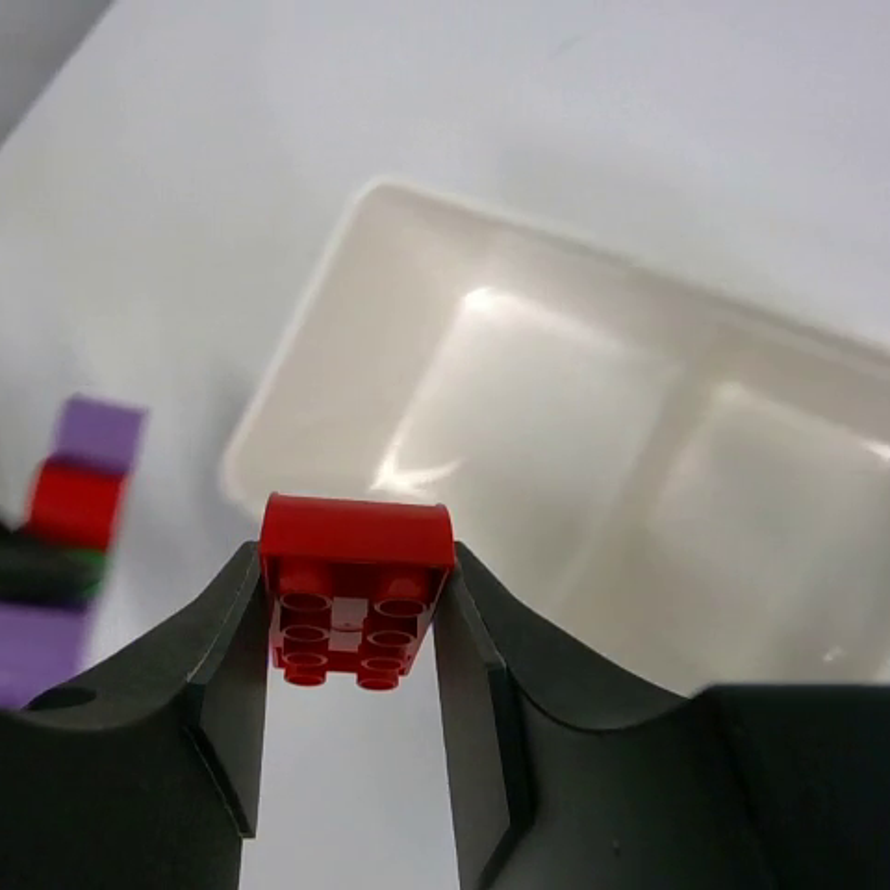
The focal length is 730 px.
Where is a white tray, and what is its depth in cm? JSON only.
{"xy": [698, 477], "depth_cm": 28.9}
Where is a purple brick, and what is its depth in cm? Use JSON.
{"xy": [97, 431], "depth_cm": 28.6}
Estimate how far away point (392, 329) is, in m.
0.334
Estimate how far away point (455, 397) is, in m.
0.353
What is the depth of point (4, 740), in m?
0.041
